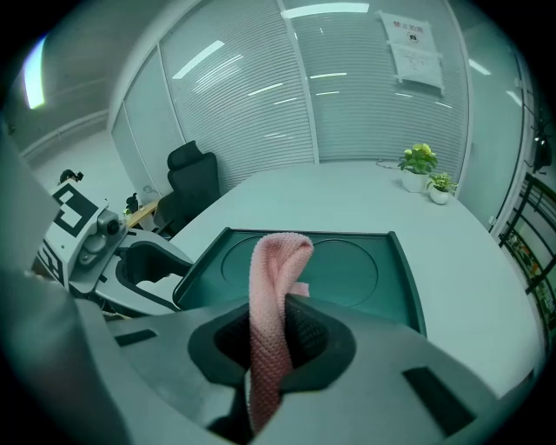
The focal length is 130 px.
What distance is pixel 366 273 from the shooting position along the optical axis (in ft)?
0.345

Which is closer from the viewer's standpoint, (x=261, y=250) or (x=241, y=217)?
(x=261, y=250)

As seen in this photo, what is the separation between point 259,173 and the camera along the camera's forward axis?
84.1 cm

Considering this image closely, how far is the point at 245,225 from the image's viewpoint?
0.341 metres

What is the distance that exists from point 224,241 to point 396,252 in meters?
0.220

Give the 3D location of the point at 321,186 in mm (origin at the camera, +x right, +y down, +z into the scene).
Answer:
(155, -139, 445)

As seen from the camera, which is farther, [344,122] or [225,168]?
[225,168]

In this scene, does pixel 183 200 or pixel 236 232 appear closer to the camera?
pixel 236 232

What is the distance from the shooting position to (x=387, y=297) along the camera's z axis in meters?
0.081

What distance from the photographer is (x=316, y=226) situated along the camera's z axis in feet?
0.902

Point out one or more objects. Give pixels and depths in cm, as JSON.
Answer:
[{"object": "pink cloth", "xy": [275, 261], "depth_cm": 9.8}, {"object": "pale table", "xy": [365, 195], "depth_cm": 33.5}, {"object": "dark green box", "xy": [348, 269], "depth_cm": 11.3}]

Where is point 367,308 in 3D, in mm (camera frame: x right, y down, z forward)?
(70, 66, 81)

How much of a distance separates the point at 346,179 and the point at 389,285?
18.26 inches

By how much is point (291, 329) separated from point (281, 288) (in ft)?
0.111

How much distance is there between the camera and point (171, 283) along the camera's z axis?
0.714 ft

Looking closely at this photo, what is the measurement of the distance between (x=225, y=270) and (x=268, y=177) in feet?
2.061

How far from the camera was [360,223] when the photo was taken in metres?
0.250

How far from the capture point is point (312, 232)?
0.527ft
